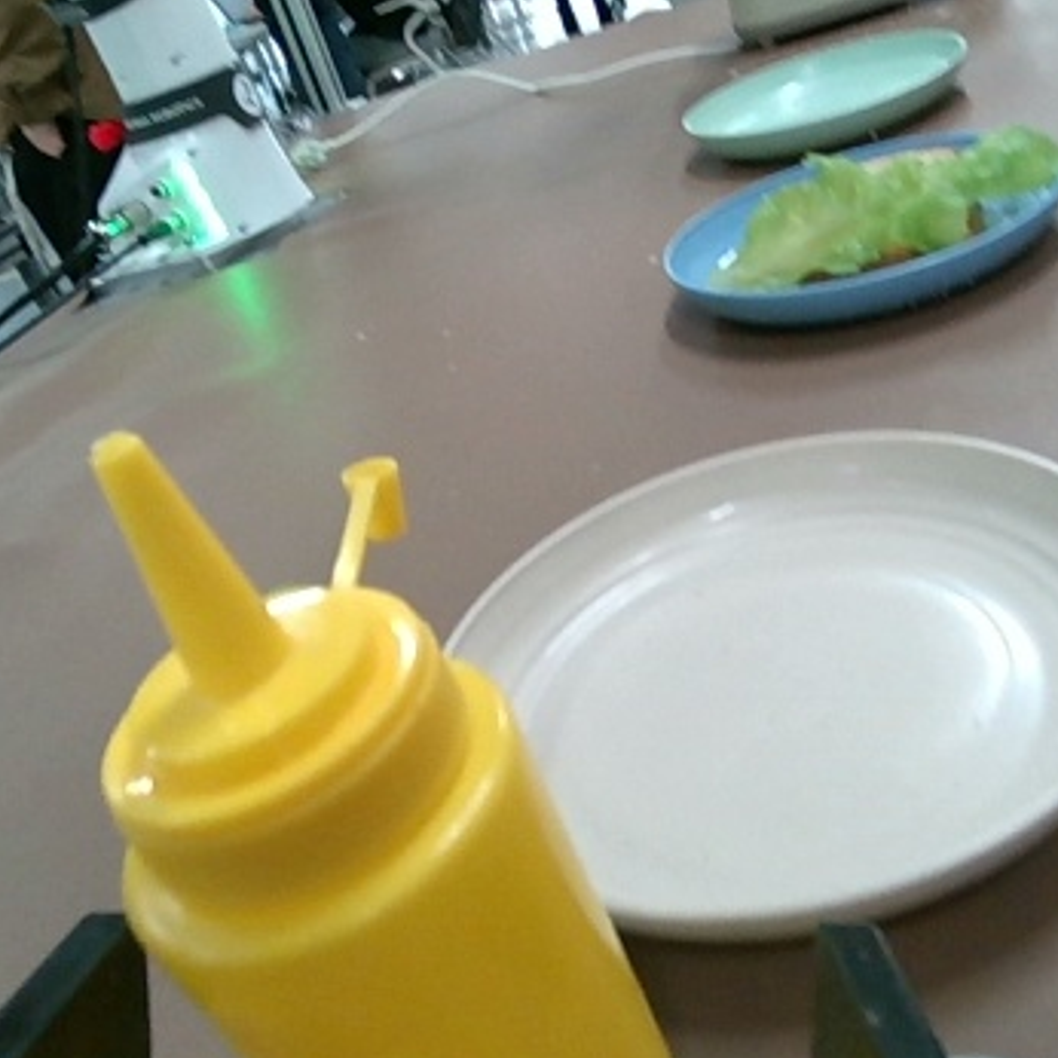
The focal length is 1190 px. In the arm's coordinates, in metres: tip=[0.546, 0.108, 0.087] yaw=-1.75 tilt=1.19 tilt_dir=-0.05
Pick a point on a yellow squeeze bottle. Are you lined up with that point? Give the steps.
Yellow squeeze bottle: at (392, 912)
Where the gripper would land if it went straight down: (492, 949)
Error right in the image ≈ 0.006 m (measured parallel to the ground, though from here the point appears left of the landing spot)
Error up in the image ≈ -0.029 m (measured parallel to the ground, though from here the point appears above the landing spot)
Image right, in the arm's axes = (cos(yaw), sin(yaw)) = (cos(-1.75), sin(-1.75)) = (-0.178, -0.984)
Image up, in the arm's axes = (-sin(yaw), cos(yaw)) = (0.984, -0.178)
Move = error right × image right + error up × image up = 0.006 × (-0.178, -0.984) + (-0.029) × (0.984, -0.178) = (-0.030, -0.001) m
Target = tip + move = (0.546, 0.108) + (-0.030, -0.001) = (0.516, 0.107) m
Length of the move = √((-0.030)² + (-0.001)²) = 0.030 m
Lined up (within 0.02 m)? 0.030 ≥ 0.02, so no
